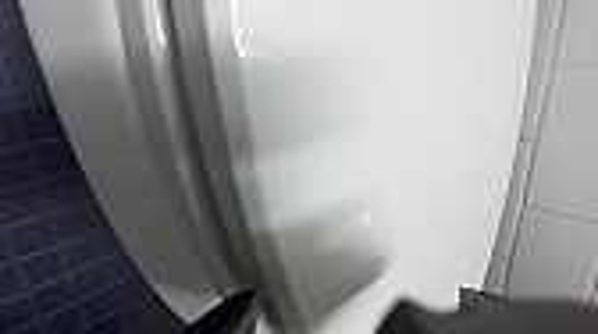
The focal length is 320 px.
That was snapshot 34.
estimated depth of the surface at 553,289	37.2 centimetres
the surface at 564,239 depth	35.1 centimetres
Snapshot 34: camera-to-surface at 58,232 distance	47.7 centimetres
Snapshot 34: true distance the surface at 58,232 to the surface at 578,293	68.4 centimetres
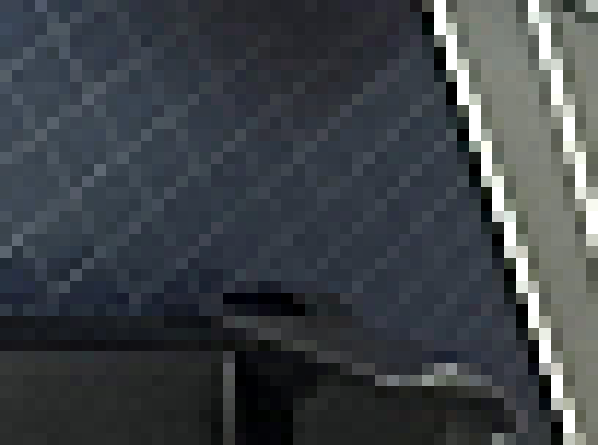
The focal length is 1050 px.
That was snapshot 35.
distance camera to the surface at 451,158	108.6 centimetres
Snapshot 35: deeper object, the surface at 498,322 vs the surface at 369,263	The surface at 498,322
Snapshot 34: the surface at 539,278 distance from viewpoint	37.9 centimetres
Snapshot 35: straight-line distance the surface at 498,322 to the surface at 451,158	21.2 centimetres
